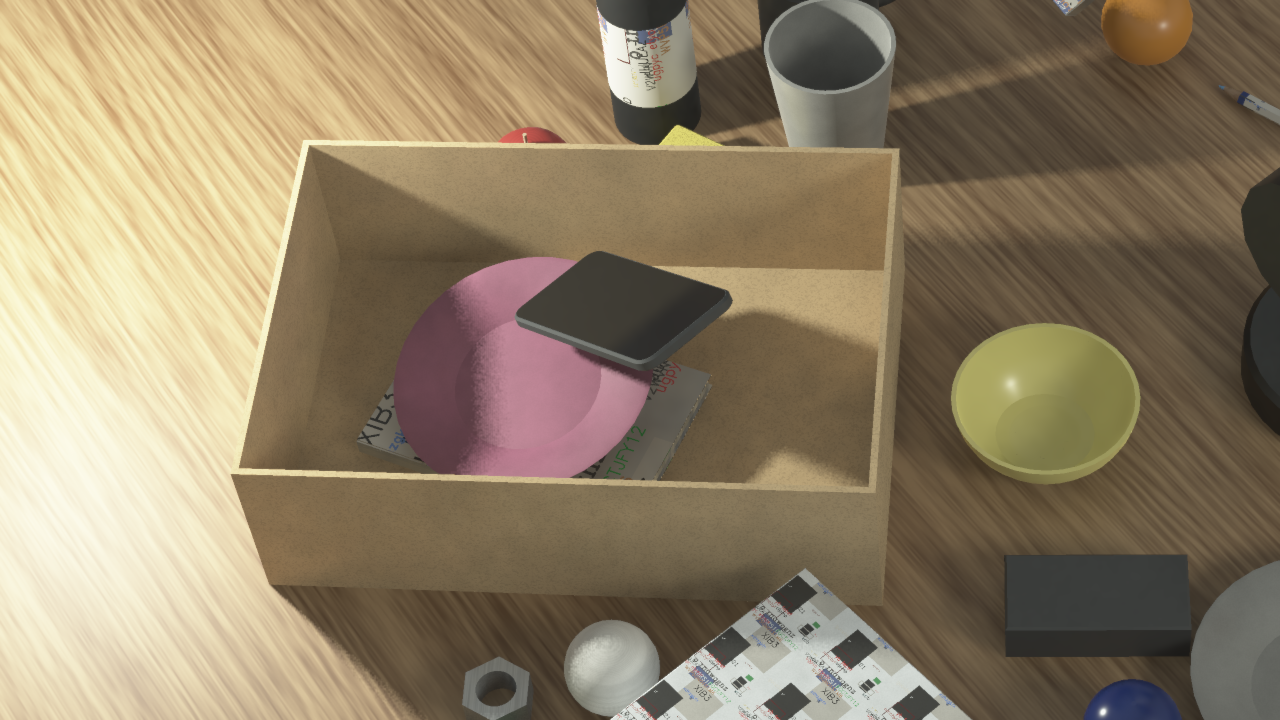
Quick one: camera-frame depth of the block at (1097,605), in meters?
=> Estimated at 1.83 m.
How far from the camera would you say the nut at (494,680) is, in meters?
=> Somewhere near 1.87 m.
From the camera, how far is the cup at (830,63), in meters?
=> About 2.07 m.
